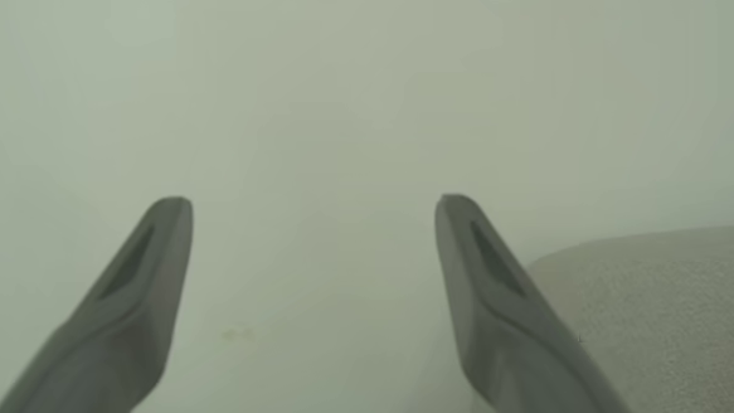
Input: How far does the spot at (254,268) lie from the point of view of this shot?
Output: 0.587 metres
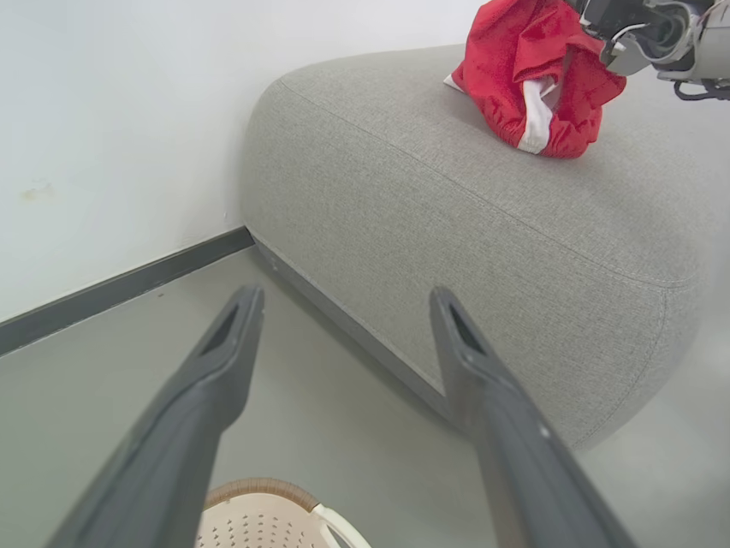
Input: How far does the spot at (593,372) lie from the point of view of this shot?
Output: 0.364 metres
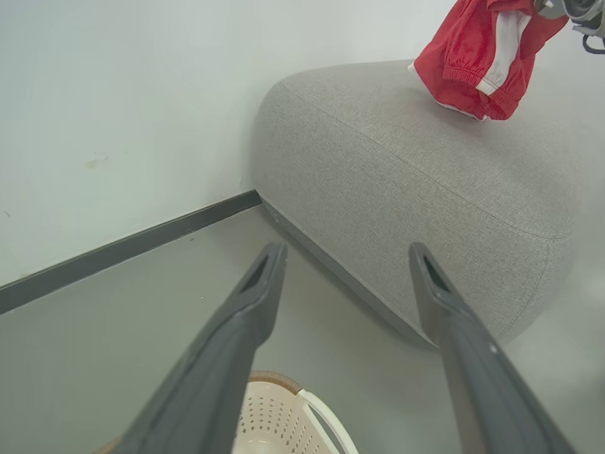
Input: How far does the spot at (259,98) lie from the point of view of this shot?
Output: 0.612 metres
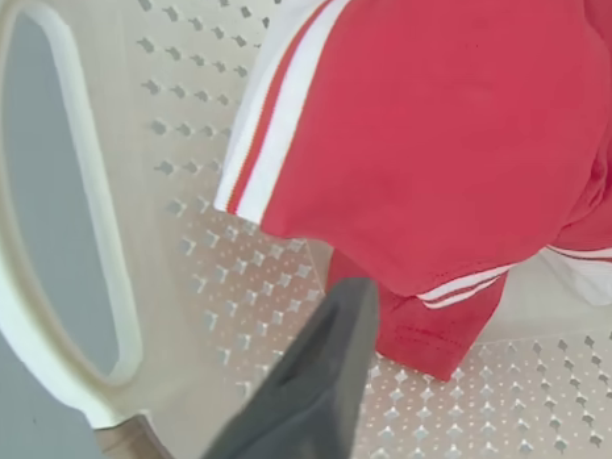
Input: How far does the spot at (427,380) lie from the point of view of this shot?
Output: 0.239 metres
